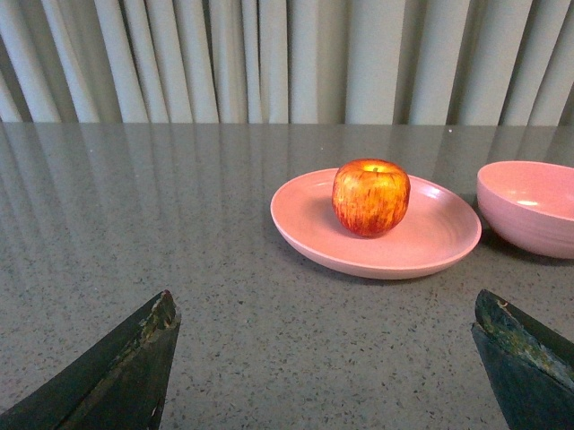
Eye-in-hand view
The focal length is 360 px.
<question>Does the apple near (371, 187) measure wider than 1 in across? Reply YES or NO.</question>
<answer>YES</answer>
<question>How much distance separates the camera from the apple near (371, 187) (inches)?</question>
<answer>11.9 in</answer>
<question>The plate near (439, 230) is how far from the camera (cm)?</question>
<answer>34.8 cm</answer>
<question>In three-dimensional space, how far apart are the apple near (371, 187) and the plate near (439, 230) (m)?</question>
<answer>0.097 m</answer>
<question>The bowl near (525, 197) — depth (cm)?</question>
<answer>37.6 cm</answer>
